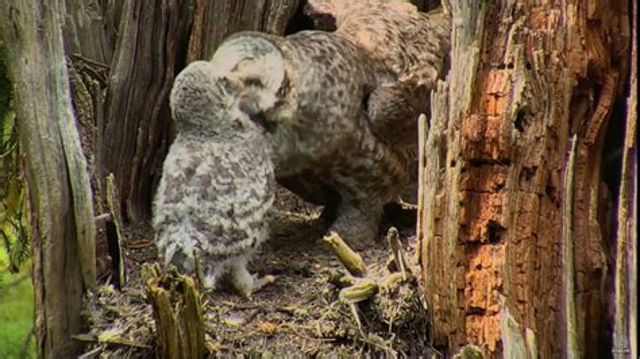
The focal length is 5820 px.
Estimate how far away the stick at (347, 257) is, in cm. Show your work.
Opposite edges: (329, 232), (365, 276)
Actual size ≈ 6.9 cm
Size in the image = sqrt((365 - 329)^2 + (276 - 232)^2) = 57 px
Depth = focal length * actual size / size in the image = 5820 * 6.9 / 57 = 704.5 cm
